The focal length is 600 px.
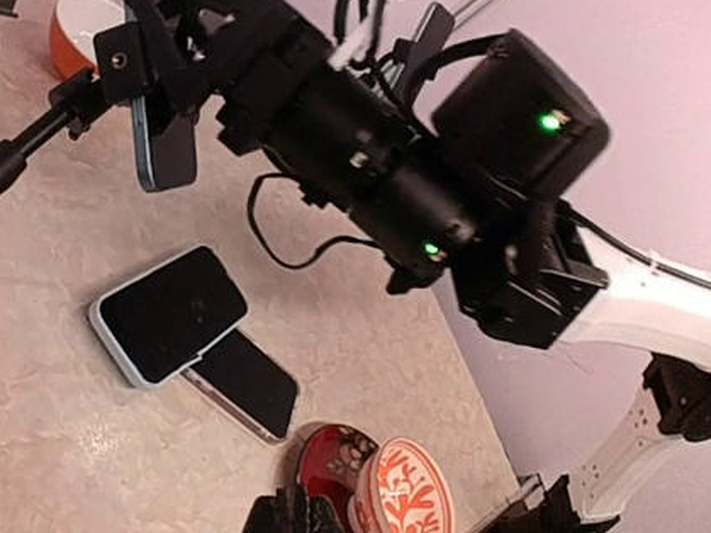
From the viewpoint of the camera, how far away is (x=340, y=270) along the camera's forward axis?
0.73 meters

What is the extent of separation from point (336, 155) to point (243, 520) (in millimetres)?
284

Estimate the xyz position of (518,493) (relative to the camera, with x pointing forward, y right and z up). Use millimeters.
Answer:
(804, 239, -325)

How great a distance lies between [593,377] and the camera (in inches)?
33.65

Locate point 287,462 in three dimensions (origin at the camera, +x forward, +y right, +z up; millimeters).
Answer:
(483, -54, -164)

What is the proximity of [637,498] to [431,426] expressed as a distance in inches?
15.14

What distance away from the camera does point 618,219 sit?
2.788ft

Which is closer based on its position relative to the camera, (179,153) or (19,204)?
(179,153)

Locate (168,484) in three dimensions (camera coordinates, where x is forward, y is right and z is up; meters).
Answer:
(0.378, -0.124, -0.151)

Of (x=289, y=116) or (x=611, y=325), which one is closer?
(x=289, y=116)

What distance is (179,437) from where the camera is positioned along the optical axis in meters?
0.41

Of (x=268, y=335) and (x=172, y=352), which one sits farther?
(x=268, y=335)

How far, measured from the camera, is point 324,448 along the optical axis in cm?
51.1

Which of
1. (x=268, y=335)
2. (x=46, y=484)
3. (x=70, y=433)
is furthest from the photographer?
(x=268, y=335)

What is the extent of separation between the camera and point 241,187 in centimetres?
64.8

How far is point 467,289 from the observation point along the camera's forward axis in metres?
0.31

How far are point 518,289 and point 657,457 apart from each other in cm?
36.7

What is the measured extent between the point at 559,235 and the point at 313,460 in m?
0.29

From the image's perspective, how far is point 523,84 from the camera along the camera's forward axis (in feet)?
0.84

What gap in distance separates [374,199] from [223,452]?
9.97 inches

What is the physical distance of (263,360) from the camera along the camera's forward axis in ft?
1.68

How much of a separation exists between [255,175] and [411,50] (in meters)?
0.23

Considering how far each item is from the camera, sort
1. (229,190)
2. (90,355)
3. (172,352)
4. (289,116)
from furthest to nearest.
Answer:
(229,190) → (172,352) → (90,355) → (289,116)
